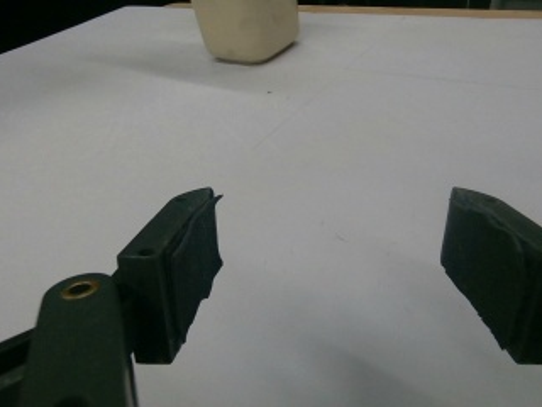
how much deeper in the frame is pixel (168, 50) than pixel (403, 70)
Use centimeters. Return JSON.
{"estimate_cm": 14.7}

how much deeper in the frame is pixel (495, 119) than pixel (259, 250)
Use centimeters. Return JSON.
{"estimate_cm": 4.3}

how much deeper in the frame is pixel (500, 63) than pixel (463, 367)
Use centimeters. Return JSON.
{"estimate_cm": 15.4}

